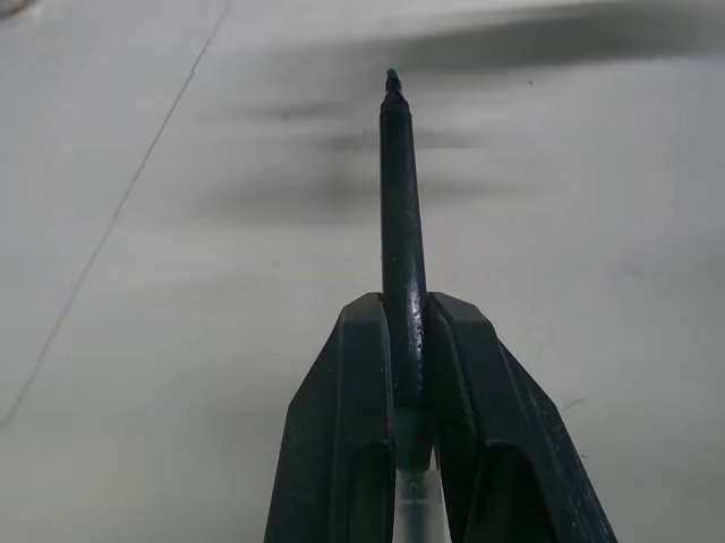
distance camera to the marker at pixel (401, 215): 10.4 centimeters
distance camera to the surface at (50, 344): 21.6 centimeters
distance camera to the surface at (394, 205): 10.5 centimeters
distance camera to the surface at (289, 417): 6.5 centimeters
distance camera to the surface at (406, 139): 11.5 centimeters
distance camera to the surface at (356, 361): 6.9 centimeters
